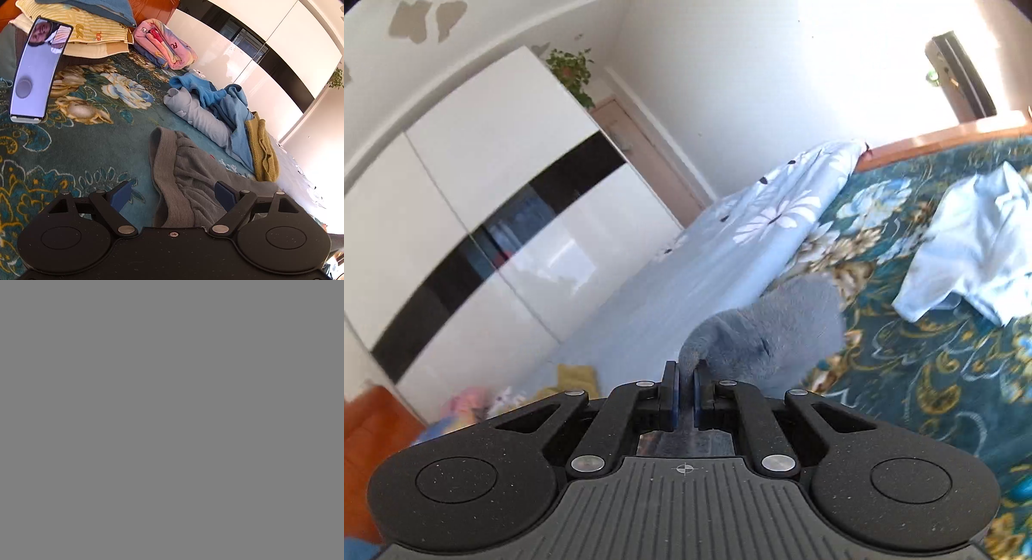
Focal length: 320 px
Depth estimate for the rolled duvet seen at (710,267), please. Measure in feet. 2.6 ft
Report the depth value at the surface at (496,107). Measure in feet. 5.0 ft
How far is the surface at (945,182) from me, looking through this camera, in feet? 1.4 ft
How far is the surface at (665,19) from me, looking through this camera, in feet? 6.3 ft
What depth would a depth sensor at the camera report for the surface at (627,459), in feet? 0.2 ft
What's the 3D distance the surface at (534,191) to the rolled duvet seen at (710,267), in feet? 4.6 ft
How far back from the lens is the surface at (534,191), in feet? 5.5 ft
